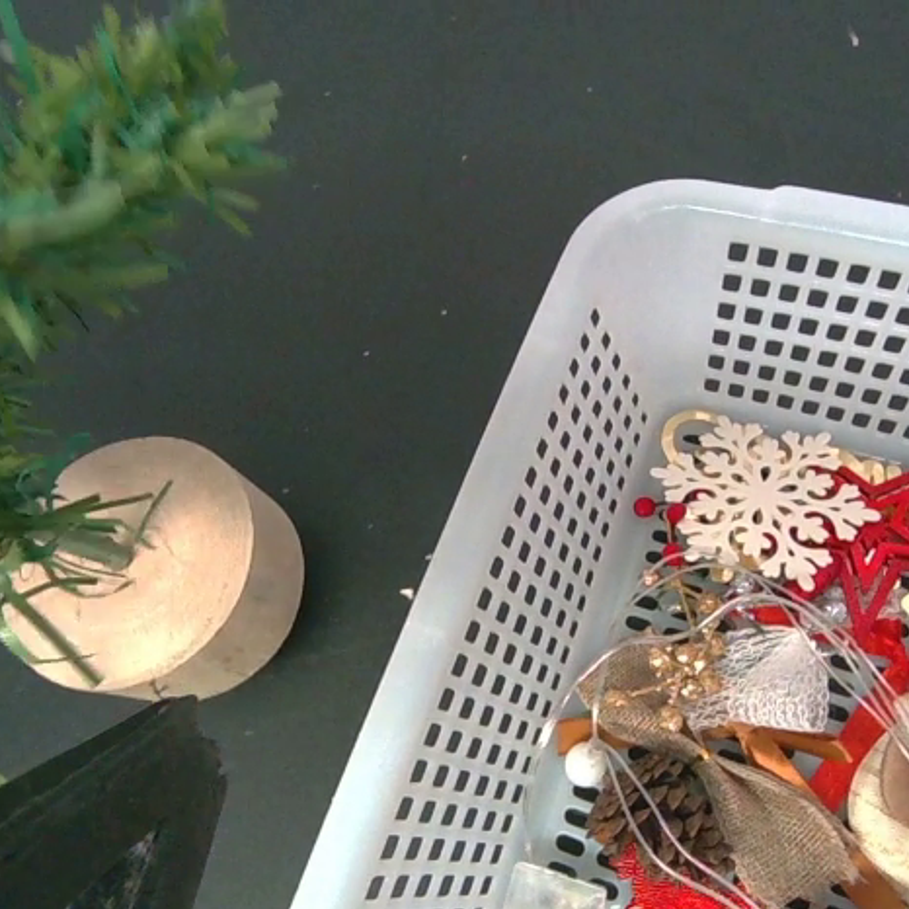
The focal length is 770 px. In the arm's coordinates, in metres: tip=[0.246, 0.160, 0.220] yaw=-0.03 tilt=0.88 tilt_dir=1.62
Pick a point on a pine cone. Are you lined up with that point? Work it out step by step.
Pine cone: at (656, 790)
Going straight down, the gripper lands at: (619, 783)
Gap right in the picture ≈ 0.013 m
Gap up in the picture ≈ -0.003 m
Picture right, in the arm's axes = (cos(yaw), sin(yaw)) = (cos(-0.03), sin(-0.03)) = (1.000, -0.030)
Picture up, in the arm's axes = (-sin(yaw), cos(yaw)) = (0.030, 1.000)
Move = gap right * picture right + gap up * picture up = 0.013 * (1.000, -0.030) + (-0.003) * (0.030, 1.000) = (0.013, -0.003) m
Target = tip + move = (0.246, 0.160) + (0.013, -0.003) = (0.259, 0.157) m
Distance to move = sqrt(0.013^2 + (-0.003)^2) = 0.013 m
Lined up (within 0.02 m)? 0.013 < 0.02, so yes
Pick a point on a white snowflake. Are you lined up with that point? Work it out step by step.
White snowflake: at (769, 498)
Going straight down, the gripper lands at: (619, 783)
Gap right in the picture ≈ 0.063 m
Gap up in the picture ≈ 0.105 m
Picture right, in the arm's axes = (cos(yaw), sin(yaw)) = (cos(-0.03), sin(-0.03)) = (1.000, -0.030)
Picture up, in the arm's axes = (-sin(yaw), cos(yaw)) = (0.030, 1.000)
Move = gap right * picture right + gap up * picture up = 0.063 * (1.000, -0.030) + 0.105 * (0.030, 1.000) = (0.066, 0.103) m
Target = tip + move = (0.246, 0.160) + (0.066, 0.103) = (0.312, 0.263) m
Distance to move = sqrt(0.066^2 + 0.103^2) = 0.122 m
Lined up (within 0.02 m)? 0.122 >= 0.02, so no
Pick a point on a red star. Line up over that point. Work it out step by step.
Red star: at (890, 537)
Going straight down, the gripper lands at: (619, 783)
Gap right in the picture ≈ 0.106 m
Gap up in the picture ≈ 0.087 m
Picture right, in the arm's axes = (cos(yaw), sin(yaw)) = (cos(-0.03), sin(-0.03)) = (1.000, -0.030)
Picture up, in the arm's axes = (-sin(yaw), cos(yaw)) = (0.030, 1.000)
Move = gap right * picture right + gap up * picture up = 0.106 * (1.000, -0.030) + 0.087 * (0.030, 1.000) = (0.109, 0.084) m
Target = tip + move = (0.246, 0.160) + (0.109, 0.084) = (0.355, 0.244) m
Distance to move = sqrt(0.109^2 + 0.084^2) = 0.138 m
Lined up to begin with (within 0.02 m)? 0.138 >= 0.02, so no
